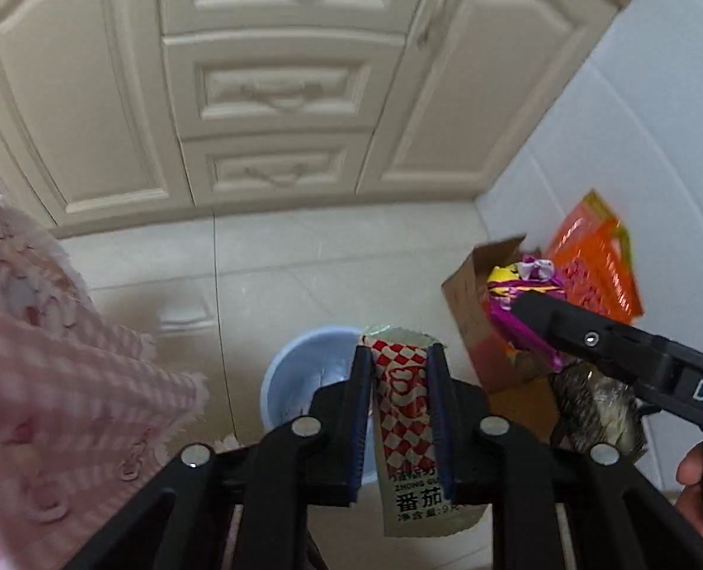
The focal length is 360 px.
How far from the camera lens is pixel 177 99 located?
0.529m

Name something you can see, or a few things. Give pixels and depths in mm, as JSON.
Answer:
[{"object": "checked sachet", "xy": [402, 402], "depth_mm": 117}]

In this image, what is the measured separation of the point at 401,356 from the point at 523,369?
0.675 metres

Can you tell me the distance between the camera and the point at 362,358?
4.67 inches

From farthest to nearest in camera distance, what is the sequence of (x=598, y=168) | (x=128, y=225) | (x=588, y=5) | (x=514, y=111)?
(x=128, y=225) → (x=514, y=111) → (x=598, y=168) → (x=588, y=5)

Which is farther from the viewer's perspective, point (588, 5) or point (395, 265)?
point (395, 265)

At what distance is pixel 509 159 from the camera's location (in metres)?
0.881

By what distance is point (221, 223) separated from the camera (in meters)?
0.908

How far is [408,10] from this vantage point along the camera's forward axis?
456mm

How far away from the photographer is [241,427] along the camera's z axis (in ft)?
2.367

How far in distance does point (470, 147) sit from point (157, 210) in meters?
0.789

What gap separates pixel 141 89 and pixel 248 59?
0.198m

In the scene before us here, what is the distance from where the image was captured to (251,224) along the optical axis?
92.3 centimetres

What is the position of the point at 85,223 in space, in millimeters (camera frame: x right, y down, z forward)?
(-703, -146, 752)

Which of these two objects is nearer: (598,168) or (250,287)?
(598,168)

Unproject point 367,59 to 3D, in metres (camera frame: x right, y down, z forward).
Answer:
(0.017, -0.389, 0.543)

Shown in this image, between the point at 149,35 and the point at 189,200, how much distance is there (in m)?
0.439

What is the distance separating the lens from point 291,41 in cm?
48.2
